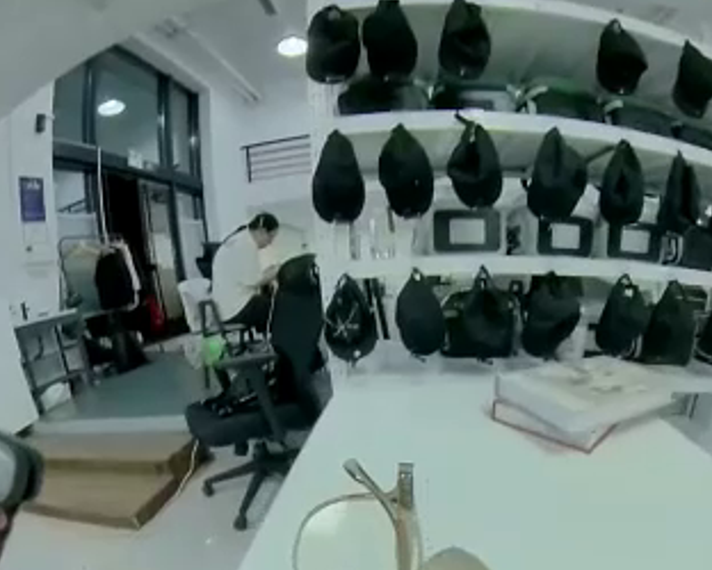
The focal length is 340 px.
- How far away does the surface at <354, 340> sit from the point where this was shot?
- Around 40.7 inches.
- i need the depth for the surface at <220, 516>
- Somewhere near 50.9 inches.
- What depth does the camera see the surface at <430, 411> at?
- Somewhere near 21.7 inches.
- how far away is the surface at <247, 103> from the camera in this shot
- Roughly 253.2 inches from the viewpoint.
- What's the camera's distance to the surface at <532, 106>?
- Approximately 43.0 inches.
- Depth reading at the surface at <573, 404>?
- Somewhere near 14.4 inches.
